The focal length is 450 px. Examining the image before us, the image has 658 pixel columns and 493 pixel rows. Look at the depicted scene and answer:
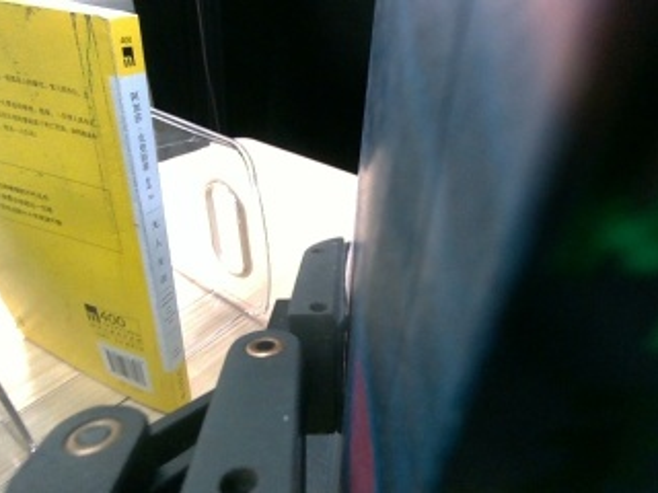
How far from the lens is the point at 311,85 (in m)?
1.32

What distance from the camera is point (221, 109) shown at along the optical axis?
5.464 ft

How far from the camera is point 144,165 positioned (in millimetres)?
199

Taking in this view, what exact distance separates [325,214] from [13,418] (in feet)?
1.12

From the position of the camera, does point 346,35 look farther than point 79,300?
Yes

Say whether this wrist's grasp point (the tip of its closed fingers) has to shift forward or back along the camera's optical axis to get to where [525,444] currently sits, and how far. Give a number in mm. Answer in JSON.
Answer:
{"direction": "back", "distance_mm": 58}

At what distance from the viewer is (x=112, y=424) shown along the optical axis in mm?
63

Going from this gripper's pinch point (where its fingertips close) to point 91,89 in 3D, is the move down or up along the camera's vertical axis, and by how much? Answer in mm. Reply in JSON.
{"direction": "up", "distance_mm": 69}

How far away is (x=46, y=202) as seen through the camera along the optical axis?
22.6cm

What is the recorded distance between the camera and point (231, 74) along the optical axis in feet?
5.14

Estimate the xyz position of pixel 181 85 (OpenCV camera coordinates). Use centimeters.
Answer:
(-50.0, -55.1, 154.5)

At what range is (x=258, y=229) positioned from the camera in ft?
1.00

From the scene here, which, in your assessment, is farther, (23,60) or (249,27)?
(249,27)

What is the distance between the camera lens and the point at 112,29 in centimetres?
16.3

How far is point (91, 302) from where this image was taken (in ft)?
0.84

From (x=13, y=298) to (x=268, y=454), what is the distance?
12.42 inches

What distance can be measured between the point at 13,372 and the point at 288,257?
0.23m

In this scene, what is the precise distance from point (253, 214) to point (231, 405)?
0.792 ft

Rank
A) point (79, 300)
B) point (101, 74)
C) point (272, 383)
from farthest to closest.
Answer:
point (79, 300) → point (101, 74) → point (272, 383)

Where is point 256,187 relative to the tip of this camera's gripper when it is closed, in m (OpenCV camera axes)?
(-0.061, -0.045, 0.173)

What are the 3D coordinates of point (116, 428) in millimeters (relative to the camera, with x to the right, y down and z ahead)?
(-29, 25, 62)

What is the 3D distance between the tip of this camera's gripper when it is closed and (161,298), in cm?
16.3

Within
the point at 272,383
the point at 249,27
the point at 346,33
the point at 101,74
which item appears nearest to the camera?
the point at 272,383

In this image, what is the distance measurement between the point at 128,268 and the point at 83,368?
121 millimetres

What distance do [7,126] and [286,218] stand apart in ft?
1.01

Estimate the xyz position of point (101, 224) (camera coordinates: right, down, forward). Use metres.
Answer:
(-0.108, -0.010, 0.217)

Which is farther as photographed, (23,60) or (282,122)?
(282,122)
